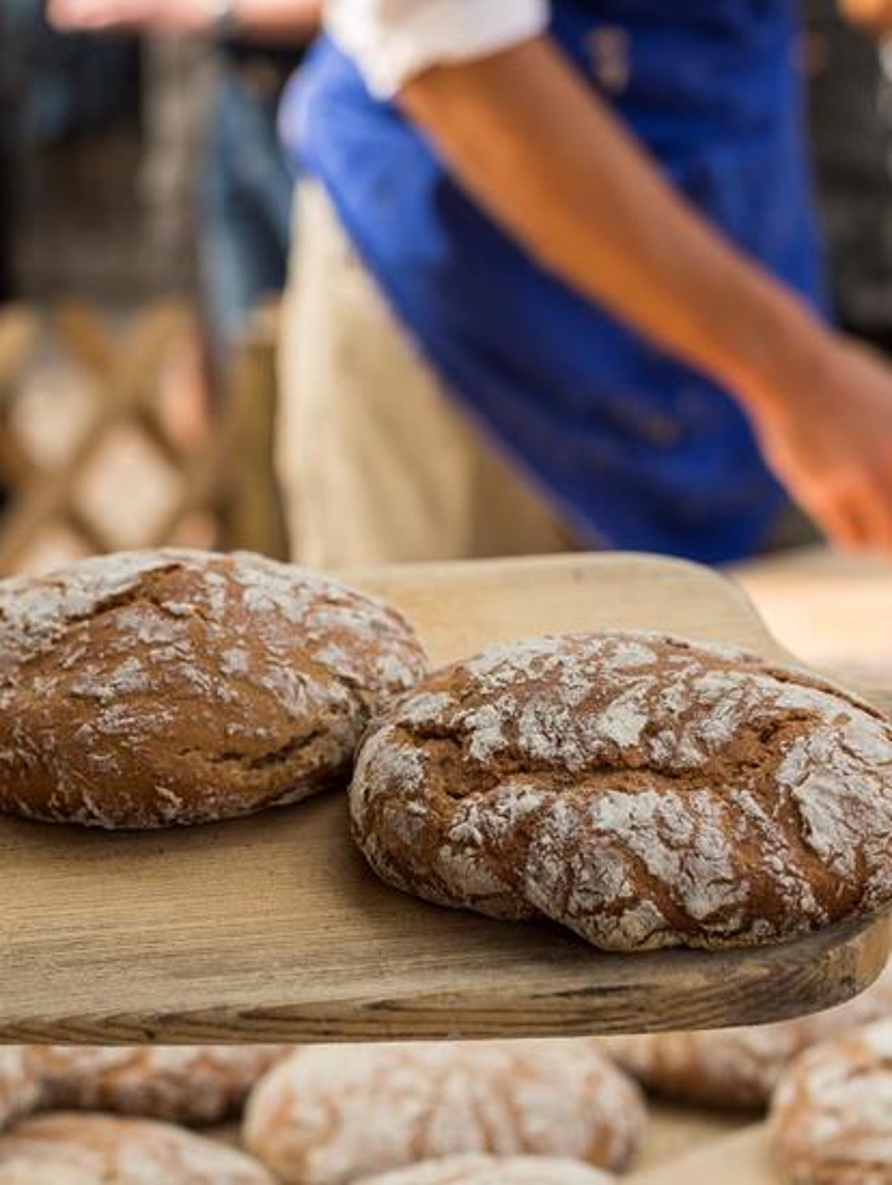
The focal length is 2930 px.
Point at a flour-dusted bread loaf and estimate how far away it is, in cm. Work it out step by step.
Position in the image: (154, 1078)
Edges: (42, 1080), (289, 1050)
Apparent size = √((289 - 42)² + (1080 - 1050)²) = 249 px
Actual size ≈ 17.0 cm
Distance = focal length · actual size / apparent size = 2930 · 17.0 / 249 = 200.0 cm
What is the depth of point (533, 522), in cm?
275.9
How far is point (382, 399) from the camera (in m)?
2.735
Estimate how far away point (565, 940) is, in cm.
155.8
